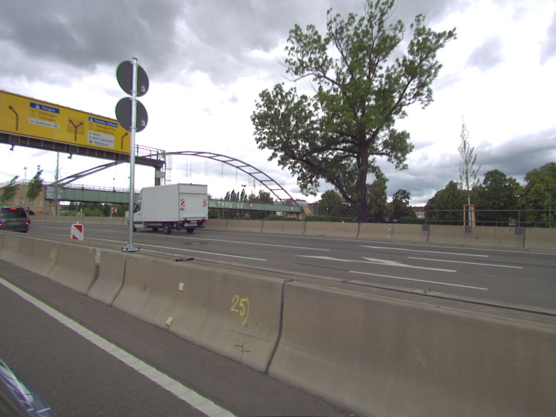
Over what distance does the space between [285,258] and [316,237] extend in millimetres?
7611

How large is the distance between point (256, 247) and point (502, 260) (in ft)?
27.6

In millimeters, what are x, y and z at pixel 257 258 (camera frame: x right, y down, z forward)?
(-617, 1500, 10773)

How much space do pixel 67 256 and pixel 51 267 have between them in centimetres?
92

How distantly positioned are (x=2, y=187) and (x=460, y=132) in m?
67.9

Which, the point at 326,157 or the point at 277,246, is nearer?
the point at 277,246

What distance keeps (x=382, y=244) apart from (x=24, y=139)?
76.5 ft

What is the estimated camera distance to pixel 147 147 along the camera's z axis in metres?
30.5

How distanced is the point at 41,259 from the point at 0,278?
0.91m

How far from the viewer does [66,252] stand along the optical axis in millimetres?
7485

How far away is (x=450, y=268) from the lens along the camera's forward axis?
8.49 m

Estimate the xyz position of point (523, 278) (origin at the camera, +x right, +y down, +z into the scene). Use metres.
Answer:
(5.23, 1.45, 7.18)

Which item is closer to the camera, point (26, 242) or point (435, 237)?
point (26, 242)

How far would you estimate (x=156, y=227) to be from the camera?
23.7 metres

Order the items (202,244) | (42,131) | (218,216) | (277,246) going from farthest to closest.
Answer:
(42,131)
(218,216)
(202,244)
(277,246)

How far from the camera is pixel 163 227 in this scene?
2323 cm

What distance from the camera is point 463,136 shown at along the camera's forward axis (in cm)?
1994

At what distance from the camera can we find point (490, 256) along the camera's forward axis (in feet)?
34.3

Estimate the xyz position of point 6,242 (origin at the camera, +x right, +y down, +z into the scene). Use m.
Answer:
(-8.59, 1.04, 11.32)

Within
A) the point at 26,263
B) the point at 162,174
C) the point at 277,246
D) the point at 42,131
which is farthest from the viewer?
the point at 162,174

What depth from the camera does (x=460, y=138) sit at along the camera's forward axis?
19.9 metres

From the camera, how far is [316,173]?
1113 inches

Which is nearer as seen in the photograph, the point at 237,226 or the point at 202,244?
the point at 202,244
